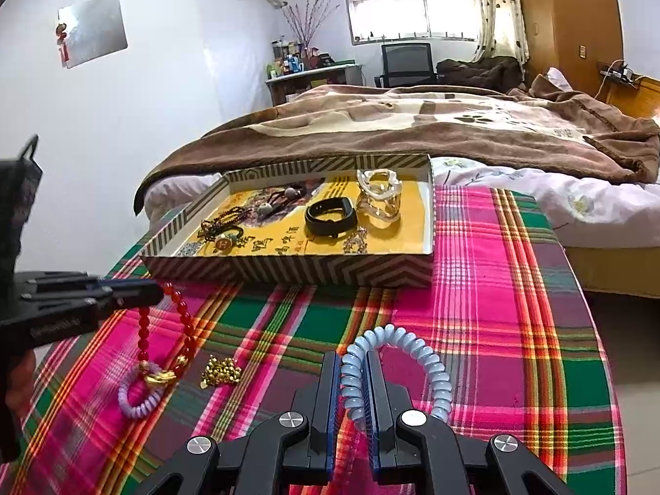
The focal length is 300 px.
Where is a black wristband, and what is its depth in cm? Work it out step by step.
Location: (319, 226)
Edges: (306, 224), (355, 211)
Size in pixels = sqrt((355 - 306)^2 + (224 - 211)^2) = 51 px
Real size ≈ 5.2 cm
Depth = focal length * real size / size in pixels = 300 * 5.2 / 51 = 30.6 cm
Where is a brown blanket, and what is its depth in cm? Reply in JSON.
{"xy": [545, 128], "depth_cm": 79.3}
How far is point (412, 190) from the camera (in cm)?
36.0
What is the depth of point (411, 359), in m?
0.188
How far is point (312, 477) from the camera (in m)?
0.067
